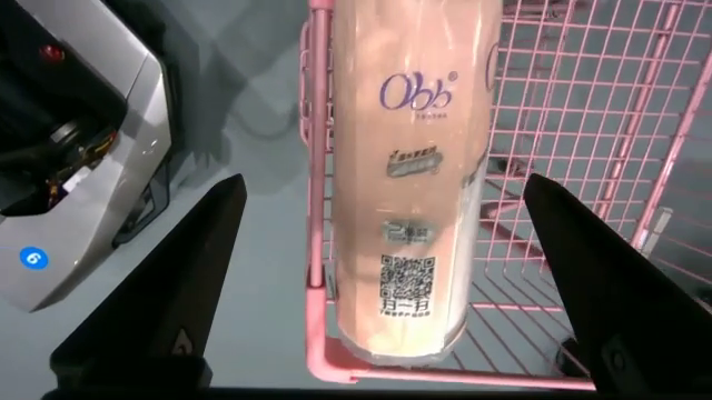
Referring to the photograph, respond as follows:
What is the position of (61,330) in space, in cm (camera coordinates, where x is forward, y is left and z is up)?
(101.4, 80.4, -35.8)

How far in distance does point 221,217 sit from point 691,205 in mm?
1533

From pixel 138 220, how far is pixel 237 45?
426mm

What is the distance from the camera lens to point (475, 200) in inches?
7.01

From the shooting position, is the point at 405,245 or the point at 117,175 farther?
the point at 117,175

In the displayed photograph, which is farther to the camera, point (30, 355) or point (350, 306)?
point (30, 355)

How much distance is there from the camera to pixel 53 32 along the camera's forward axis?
0.586 m

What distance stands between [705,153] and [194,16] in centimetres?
145.6

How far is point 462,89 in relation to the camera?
0.150m

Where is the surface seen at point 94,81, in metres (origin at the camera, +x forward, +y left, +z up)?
(0.613, 0.434, 0.202)

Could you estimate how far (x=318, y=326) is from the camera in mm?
236

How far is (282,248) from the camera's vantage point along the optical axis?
38.86 inches

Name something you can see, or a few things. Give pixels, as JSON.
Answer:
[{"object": "cart", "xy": [318, 200]}]

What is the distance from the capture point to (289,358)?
1.150 m

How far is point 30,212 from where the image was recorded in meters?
0.707

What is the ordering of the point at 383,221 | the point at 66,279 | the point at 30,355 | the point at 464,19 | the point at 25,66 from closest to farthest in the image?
1. the point at 464,19
2. the point at 383,221
3. the point at 25,66
4. the point at 66,279
5. the point at 30,355

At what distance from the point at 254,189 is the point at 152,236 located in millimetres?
279

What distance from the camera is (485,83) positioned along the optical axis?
0.511ft
